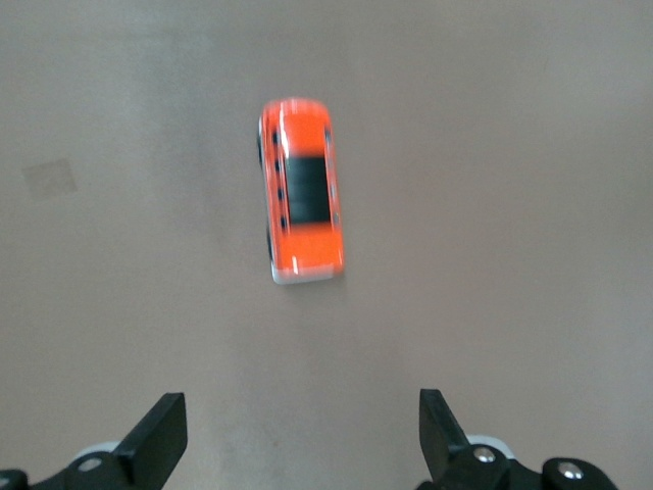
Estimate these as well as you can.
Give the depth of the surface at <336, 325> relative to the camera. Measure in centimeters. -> 31.1 cm
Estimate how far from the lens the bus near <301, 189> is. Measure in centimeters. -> 25.8 cm
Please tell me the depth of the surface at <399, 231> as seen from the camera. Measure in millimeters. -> 323 mm
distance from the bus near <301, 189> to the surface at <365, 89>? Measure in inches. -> 4.6 in
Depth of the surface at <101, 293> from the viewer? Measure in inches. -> 10.8 in
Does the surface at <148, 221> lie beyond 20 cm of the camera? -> yes
